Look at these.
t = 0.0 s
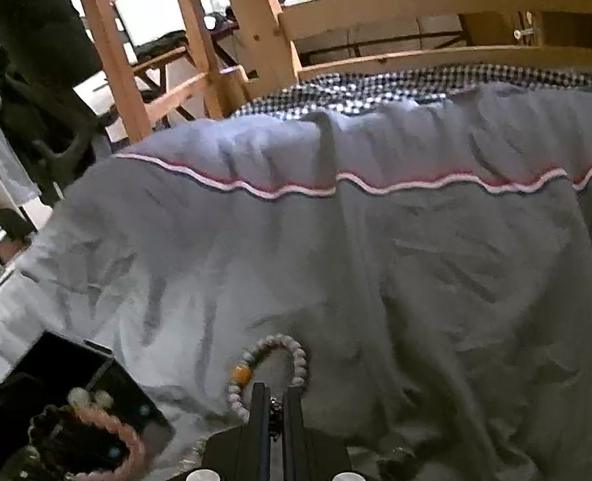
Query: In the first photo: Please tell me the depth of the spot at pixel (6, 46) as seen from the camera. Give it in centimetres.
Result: 49 cm.
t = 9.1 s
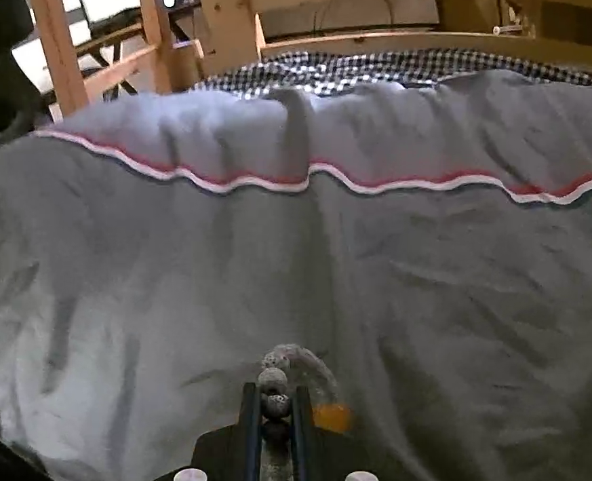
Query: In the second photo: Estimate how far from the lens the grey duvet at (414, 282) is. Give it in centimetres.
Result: 23 cm.
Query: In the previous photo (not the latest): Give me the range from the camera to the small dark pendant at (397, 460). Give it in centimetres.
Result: 22 cm.
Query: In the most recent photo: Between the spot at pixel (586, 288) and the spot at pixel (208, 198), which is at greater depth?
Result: The spot at pixel (208, 198).
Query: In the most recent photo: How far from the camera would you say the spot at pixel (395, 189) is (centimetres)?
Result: 30 cm.
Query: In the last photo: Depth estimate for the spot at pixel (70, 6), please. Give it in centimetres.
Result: 211 cm.
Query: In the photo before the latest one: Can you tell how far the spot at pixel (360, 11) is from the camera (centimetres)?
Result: 76 cm.
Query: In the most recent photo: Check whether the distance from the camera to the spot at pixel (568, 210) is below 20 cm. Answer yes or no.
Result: No.
